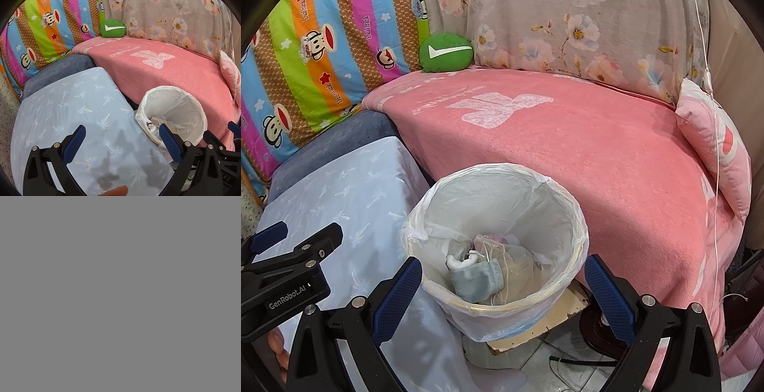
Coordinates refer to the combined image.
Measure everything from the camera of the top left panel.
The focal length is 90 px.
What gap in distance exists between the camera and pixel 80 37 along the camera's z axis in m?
0.84

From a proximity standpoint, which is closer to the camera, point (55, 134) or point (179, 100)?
point (55, 134)

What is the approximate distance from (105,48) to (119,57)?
264mm

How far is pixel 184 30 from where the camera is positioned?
0.53 meters

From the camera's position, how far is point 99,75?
0.44 metres

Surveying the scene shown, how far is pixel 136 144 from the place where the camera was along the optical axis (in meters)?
0.21

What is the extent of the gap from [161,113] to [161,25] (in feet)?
2.88

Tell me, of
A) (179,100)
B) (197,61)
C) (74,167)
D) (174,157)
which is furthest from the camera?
(197,61)

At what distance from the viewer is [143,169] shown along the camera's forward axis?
0.541ft

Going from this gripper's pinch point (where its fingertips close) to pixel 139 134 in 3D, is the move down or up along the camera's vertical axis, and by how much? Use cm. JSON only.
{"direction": "down", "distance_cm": 6.1}

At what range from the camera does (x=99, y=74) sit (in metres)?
0.45

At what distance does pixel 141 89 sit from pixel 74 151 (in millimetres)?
432

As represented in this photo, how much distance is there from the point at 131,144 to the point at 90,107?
0.598 ft

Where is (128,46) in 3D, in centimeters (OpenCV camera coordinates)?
(4.4, -41.4, 65.7)

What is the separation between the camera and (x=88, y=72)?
0.48 metres

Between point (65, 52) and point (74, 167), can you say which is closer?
point (74, 167)

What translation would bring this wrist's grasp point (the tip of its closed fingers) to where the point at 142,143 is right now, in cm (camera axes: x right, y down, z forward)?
(5.1, 7.8, 8.2)

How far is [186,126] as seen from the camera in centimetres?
32.3

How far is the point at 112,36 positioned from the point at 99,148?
122.6 centimetres

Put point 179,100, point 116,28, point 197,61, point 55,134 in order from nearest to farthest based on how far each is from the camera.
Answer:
1. point 55,134
2. point 179,100
3. point 197,61
4. point 116,28

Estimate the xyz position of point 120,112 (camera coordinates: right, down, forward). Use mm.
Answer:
(-7, 42, 287)

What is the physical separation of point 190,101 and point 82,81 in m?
0.49

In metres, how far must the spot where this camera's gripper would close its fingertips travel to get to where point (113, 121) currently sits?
0.14

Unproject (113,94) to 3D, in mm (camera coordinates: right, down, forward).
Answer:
(-33, -15, 345)

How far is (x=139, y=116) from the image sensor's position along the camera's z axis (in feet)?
0.83

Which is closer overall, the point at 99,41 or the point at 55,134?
the point at 55,134

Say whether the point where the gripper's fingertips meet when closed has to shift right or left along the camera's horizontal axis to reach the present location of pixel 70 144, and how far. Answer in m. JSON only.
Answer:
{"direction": "left", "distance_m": 0.046}
